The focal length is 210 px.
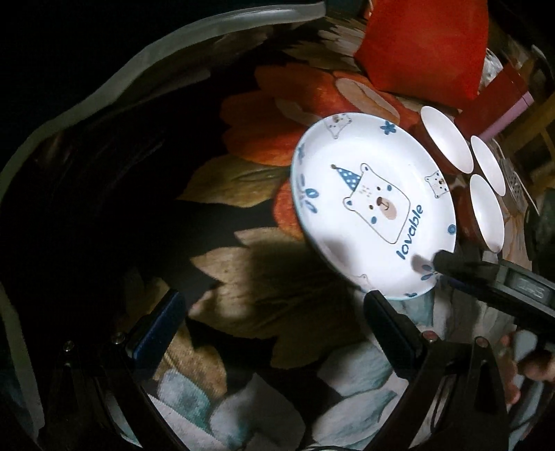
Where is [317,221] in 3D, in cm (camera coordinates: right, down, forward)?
(3.4, -0.9, 17.8)

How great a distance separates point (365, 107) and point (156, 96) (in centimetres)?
28.0

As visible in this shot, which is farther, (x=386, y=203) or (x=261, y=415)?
(x=386, y=203)

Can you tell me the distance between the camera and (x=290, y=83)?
0.238 m

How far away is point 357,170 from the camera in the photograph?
20.0 cm

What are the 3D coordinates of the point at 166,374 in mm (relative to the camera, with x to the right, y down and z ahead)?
(-96, 123, 136)

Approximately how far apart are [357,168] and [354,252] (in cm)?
8.7

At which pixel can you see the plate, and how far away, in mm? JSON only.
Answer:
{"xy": [373, 205], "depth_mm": 193}

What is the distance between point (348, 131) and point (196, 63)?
225 mm

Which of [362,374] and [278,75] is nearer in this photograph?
[362,374]

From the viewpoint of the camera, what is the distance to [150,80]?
0.583ft

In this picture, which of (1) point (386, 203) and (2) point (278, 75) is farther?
(2) point (278, 75)

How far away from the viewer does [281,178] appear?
197 millimetres

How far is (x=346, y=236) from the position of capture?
181 millimetres

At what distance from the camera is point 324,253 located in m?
0.140

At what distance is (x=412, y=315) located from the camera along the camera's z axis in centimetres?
17.7

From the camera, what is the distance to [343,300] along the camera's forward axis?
0.174 meters

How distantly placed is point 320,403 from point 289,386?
3.8 cm
